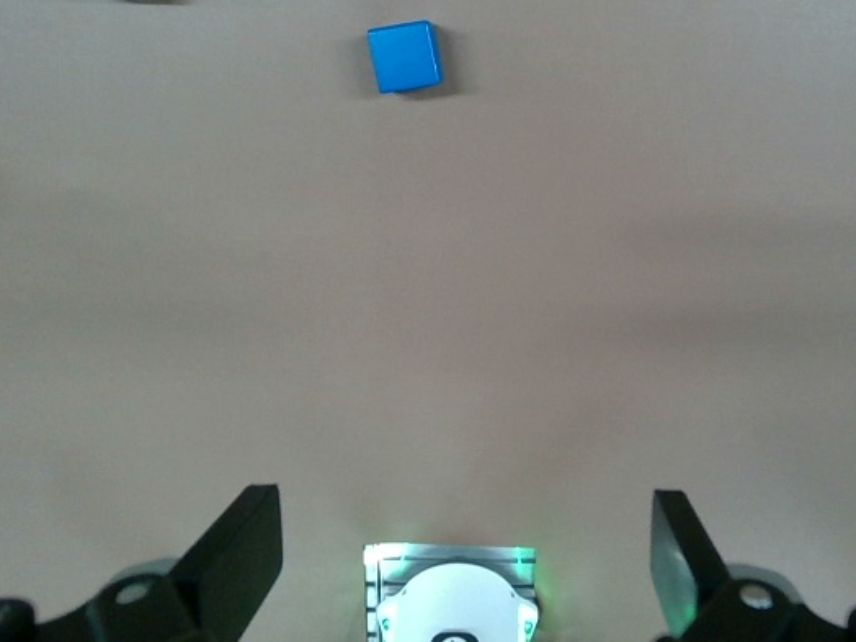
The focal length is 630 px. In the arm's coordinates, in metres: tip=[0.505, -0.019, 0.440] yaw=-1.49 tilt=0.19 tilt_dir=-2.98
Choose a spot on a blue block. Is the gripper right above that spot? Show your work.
Blue block: pixel (404, 56)
Spot straight below the gripper: (491, 195)
Error right in the image ≈ -0.064 m
Error up in the image ≈ 0.122 m
Image right, in the arm's axes = (cos(yaw), sin(yaw)) = (cos(-1.49), sin(-1.49)) = (0.081, -0.997)
Image up, in the arm's axes = (-sin(yaw), cos(yaw)) = (0.997, 0.081)
Move = error right * image right + error up * image up = -0.064 * (0.081, -0.997) + 0.122 * (0.997, 0.081) = (0.116, 0.074) m
New position = tip + move = (0.505, -0.019) + (0.116, 0.074) = (0.621, 0.055) m
Distance to move = sqrt(0.116^2 + 0.074^2) = 0.138 m
Lined up (within 0.02 m)? 0.138 >= 0.02, so no
